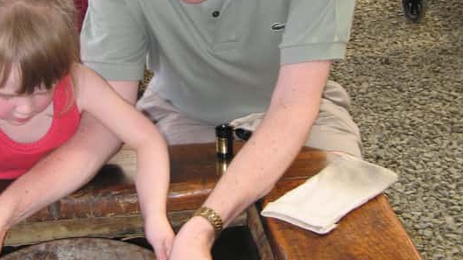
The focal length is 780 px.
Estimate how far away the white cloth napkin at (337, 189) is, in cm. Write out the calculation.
Edge pixels: (261, 214), (397, 177)
Physical span ≈ 26.1 cm
Apparent span = √((397 - 261)² + (214 - 177)²) = 141 px
Distance = focal length · physical span / apparent span = 780 · 26.1 / 141 = 144.4 cm
